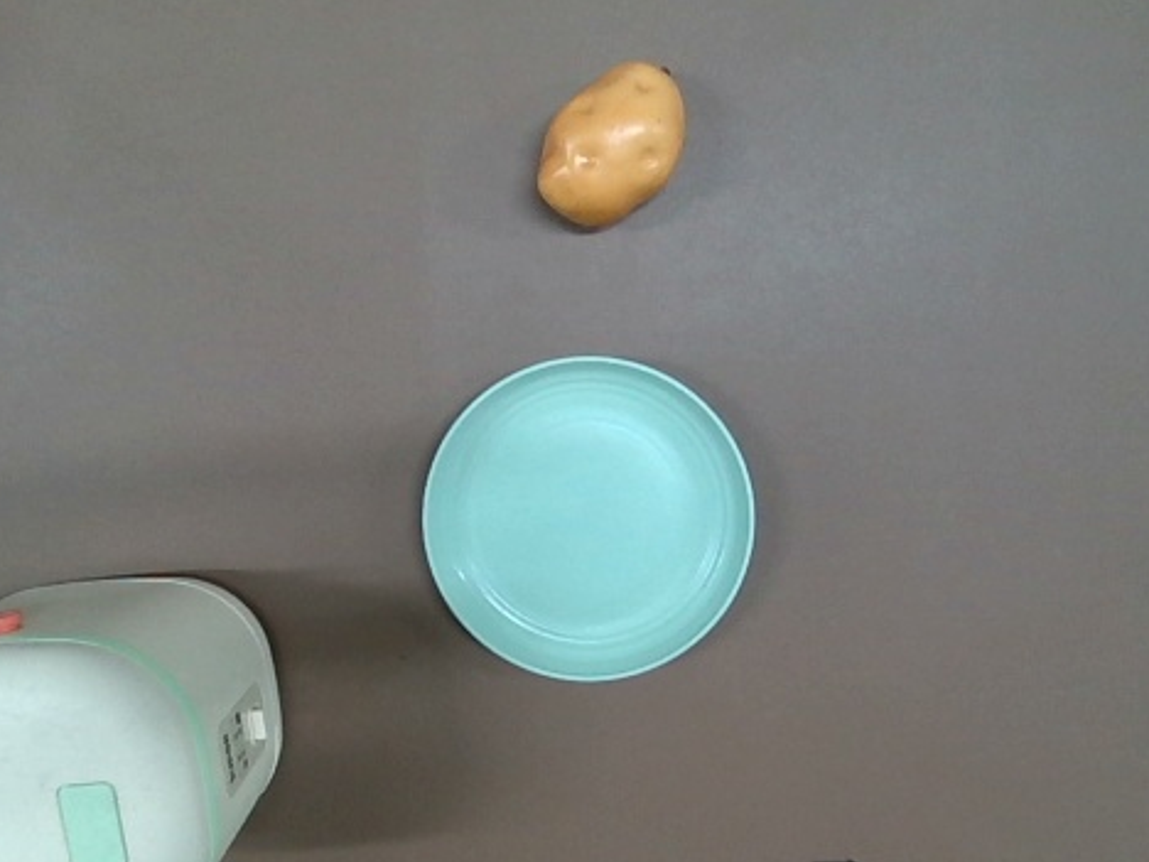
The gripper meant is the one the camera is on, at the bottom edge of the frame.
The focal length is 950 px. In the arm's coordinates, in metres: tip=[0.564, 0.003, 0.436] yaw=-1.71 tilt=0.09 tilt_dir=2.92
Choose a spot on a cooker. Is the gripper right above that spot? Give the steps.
Cooker: at (38, 777)
Going straight down, the gripper lands at: (592, 464)
Offset right in the picture ≈ -0.253 m
Offset up in the picture ≈ -0.112 m
Picture right, in the arm's axes = (cos(yaw), sin(yaw)) = (cos(-1.71), sin(-1.71)) = (-0.139, -0.990)
Picture up, in the arm's axes = (-sin(yaw), cos(yaw)) = (0.990, -0.139)
Move = offset right × picture right + offset up × picture up = -0.253 × (-0.139, -0.990) + (-0.112) × (0.990, -0.139) = (-0.076, 0.266) m
Target = tip + move = (0.564, 0.003) + (-0.076, 0.266) = (0.488, 0.269) m
Length of the move = √((-0.076)² + 0.266²) = 0.277 m
Lined up (within 0.02 m)? 0.277 ≥ 0.02, so no
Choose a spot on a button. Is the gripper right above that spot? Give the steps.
Button: at (94, 826)
Going straight down, the gripper lands at: (592, 464)
Offset right in the picture ≈ -0.230 m
Offset up in the picture ≈ -0.137 m
Picture right, in the arm's axes = (cos(yaw), sin(yaw)) = (cos(-1.71), sin(-1.71)) = (-0.139, -0.990)
Picture up, in the arm's axes = (-sin(yaw), cos(yaw)) = (0.990, -0.139)
Move = offset right × picture right + offset up × picture up = -0.230 × (-0.139, -0.990) + (-0.137) × (0.990, -0.139) = (-0.104, 0.247) m
Target = tip + move = (0.564, 0.003) + (-0.104, 0.247) = (0.460, 0.250) m
Length of the move = √((-0.104)² + 0.247²) = 0.268 m
Lined up (within 0.02 m)? 0.268 ≥ 0.02, so no
